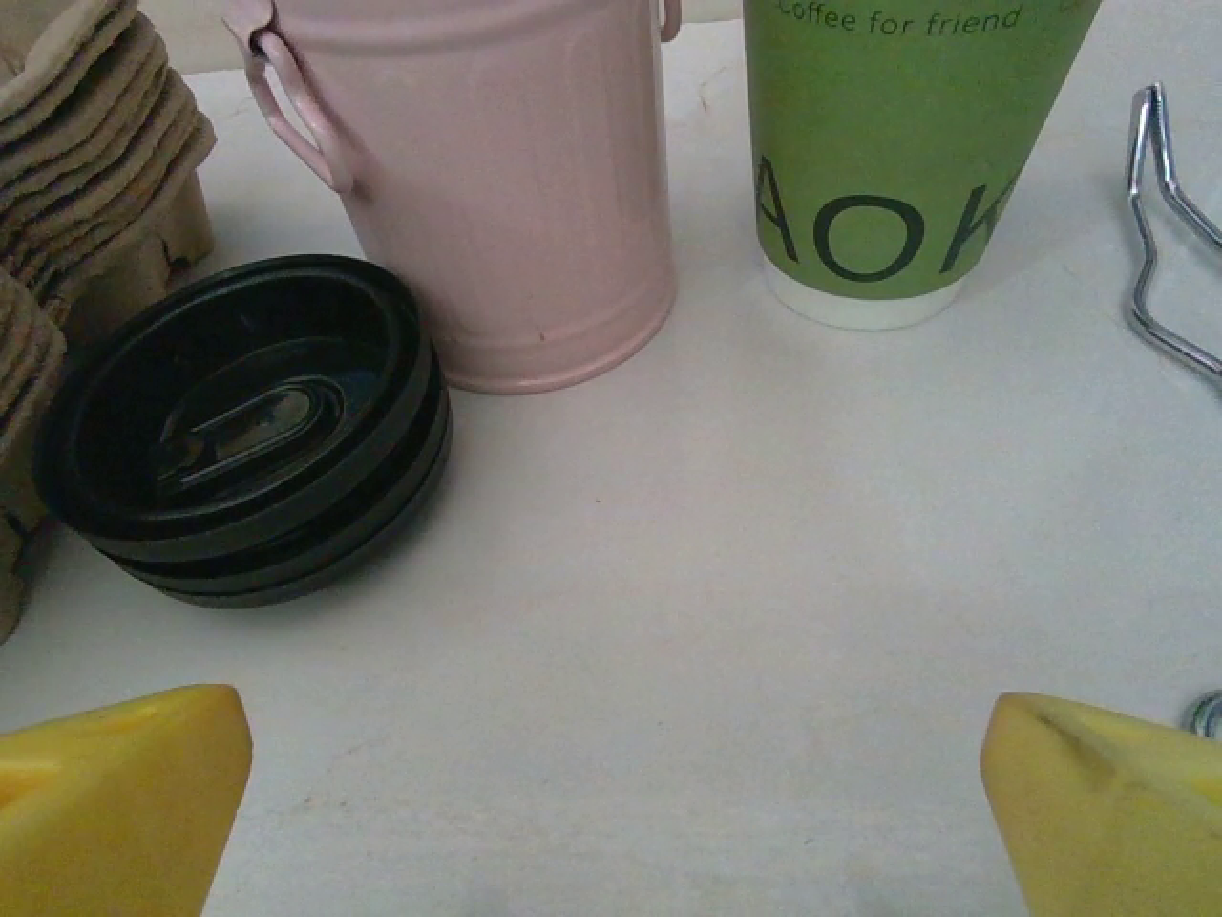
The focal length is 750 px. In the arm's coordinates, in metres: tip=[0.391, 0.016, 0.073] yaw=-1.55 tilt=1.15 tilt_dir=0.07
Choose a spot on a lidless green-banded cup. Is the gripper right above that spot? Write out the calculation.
Lidless green-banded cup: pixel (898, 109)
Spot straight below the gripper: (647, 840)
Gap right in the picture ≈ 0.062 m
Gap up in the picture ≈ 0.127 m
Picture right, in the arm's axes = (cos(yaw), sin(yaw)) = (cos(-1.55), sin(-1.55)) = (0.021, -1.000)
Picture up, in the arm's axes = (-sin(yaw), cos(yaw)) = (1.000, 0.021)
Move = gap right × picture right + gap up × picture up = 0.062 × (0.021, -1.000) + 0.127 × (1.000, 0.021) = (0.128, -0.059) m
Goal = tip + move = (0.391, 0.016) + (0.128, -0.059) = (0.519, -0.043) m
Distance to move = √(0.128² + (-0.059)²) = 0.141 m
Lined up (within 0.02 m)? 0.141 ≥ 0.02, so no
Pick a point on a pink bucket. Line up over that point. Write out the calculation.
Pink bucket: pixel (489, 142)
Spot straight below the gripper: (647, 840)
Gap right in the picture ≈ -0.026 m
Gap up in the picture ≈ 0.119 m
Picture right, in the arm's axes = (cos(yaw), sin(yaw)) = (cos(-1.55), sin(-1.55)) = (0.021, -1.000)
Picture up, in the arm's axes = (-sin(yaw), cos(yaw)) = (1.000, 0.021)
Move = gap right × picture right + gap up × picture up = -0.026 × (0.021, -1.000) + 0.119 × (1.000, 0.021) = (0.118, 0.028) m
Goal = tip + move = (0.391, 0.016) + (0.118, 0.028) = (0.509, 0.044) m
Distance to move = √(0.118² + 0.028²) = 0.121 m
Already lined up (within 0.02 m)? 0.121 ≥ 0.02, so no
